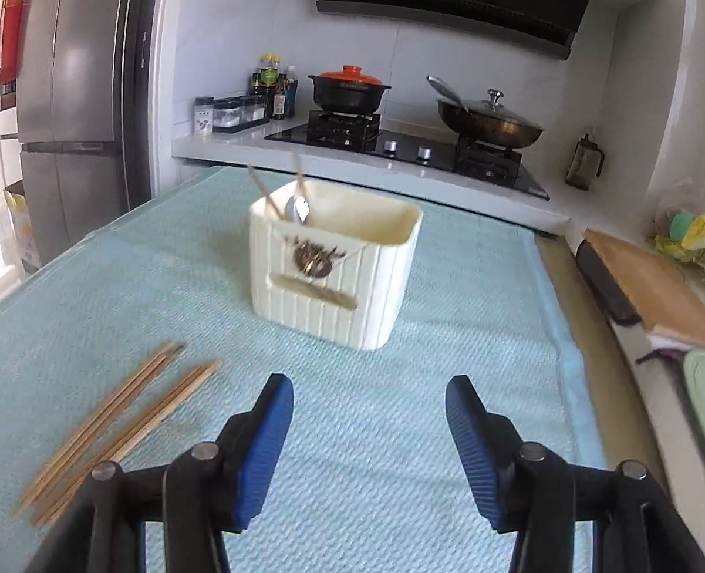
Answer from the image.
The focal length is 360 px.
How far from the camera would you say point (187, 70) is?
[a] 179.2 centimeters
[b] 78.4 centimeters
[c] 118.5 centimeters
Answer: b
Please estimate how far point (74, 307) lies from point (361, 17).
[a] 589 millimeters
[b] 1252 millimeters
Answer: b
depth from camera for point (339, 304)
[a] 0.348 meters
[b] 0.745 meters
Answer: a
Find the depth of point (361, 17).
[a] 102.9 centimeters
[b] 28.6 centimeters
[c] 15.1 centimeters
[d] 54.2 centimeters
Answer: a
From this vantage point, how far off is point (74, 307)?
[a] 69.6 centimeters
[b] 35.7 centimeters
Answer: b
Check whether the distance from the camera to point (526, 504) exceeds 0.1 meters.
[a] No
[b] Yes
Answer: a
